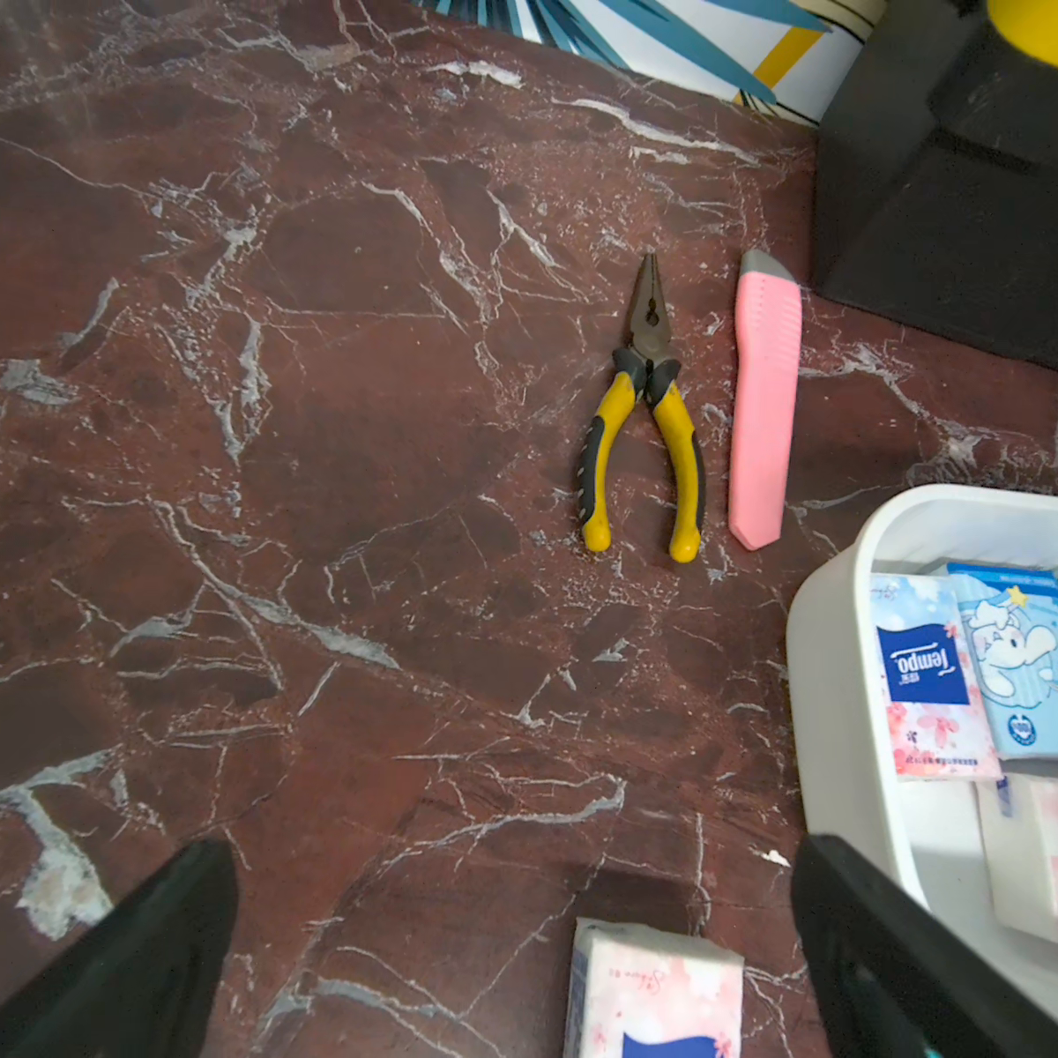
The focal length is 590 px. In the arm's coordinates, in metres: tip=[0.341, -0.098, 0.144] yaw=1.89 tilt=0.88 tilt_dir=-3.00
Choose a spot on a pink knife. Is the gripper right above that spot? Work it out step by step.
Pink knife: pixel (770, 295)
Going straight down, the gripper lands at: (438, 823)
Error right in the picture ≈ 0.160 m
Error up in the picture ≈ 0.232 m
Picture right, in the arm's axes = (cos(yaw), sin(yaw)) = (cos(1.89), sin(1.89)) = (-0.314, 0.949)
Picture up, in the arm's axes = (-sin(yaw), cos(yaw)) = (-0.949, -0.314)
Move = error right * picture right + error up * picture up = 0.160 * (-0.314, 0.949) + 0.232 * (-0.949, -0.314) = (-0.270, 0.079) m
Target = tip + move = (0.341, -0.098) + (-0.270, 0.079) = (0.071, -0.019) m
Length of the move = sqrt((-0.270)^2 + 0.079^2) = 0.281 m
Lined up (within 0.02 m)? 0.281 >= 0.02, so no
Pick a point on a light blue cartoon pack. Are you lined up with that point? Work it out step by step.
Light blue cartoon pack: pixel (1034, 685)
Going straight down, the gripper lands at: (438, 823)
Error right in the picture ≈ 0.232 m
Error up in the picture ≈ 0.045 m
Picture right, in the arm's axes = (cos(yaw), sin(yaw)) = (cos(1.89), sin(1.89)) = (-0.314, 0.949)
Picture up, in the arm's axes = (-sin(yaw), cos(yaw)) = (-0.949, -0.314)
Move = error right * picture right + error up * picture up = 0.232 * (-0.314, 0.949) + 0.045 * (-0.949, -0.314) = (-0.116, 0.206) m
Target = tip + move = (0.341, -0.098) + (-0.116, 0.206) = (0.225, 0.108) m
Length of the move = sqrt((-0.116)^2 + 0.206^2) = 0.236 m
Lined up (within 0.02 m)? 0.236 >= 0.02, so no
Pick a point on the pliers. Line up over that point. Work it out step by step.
Pliers: pixel (646, 368)
Going straight down, the gripper lands at: (438, 823)
Error right in the picture ≈ 0.091 m
Error up in the picture ≈ 0.187 m
Picture right, in the arm's axes = (cos(yaw), sin(yaw)) = (cos(1.89), sin(1.89)) = (-0.314, 0.949)
Picture up, in the arm's axes = (-sin(yaw), cos(yaw)) = (-0.949, -0.314)
Move = error right * picture right + error up * picture up = 0.091 * (-0.314, 0.949) + 0.187 * (-0.949, -0.314) = (-0.206, 0.028) m
Target = tip + move = (0.341, -0.098) + (-0.206, 0.028) = (0.135, -0.070) m
Length of the move = sqrt((-0.206)^2 + 0.028^2) = 0.208 m
Lined up before moving (within 0.02 m)? 0.208 >= 0.02, so no
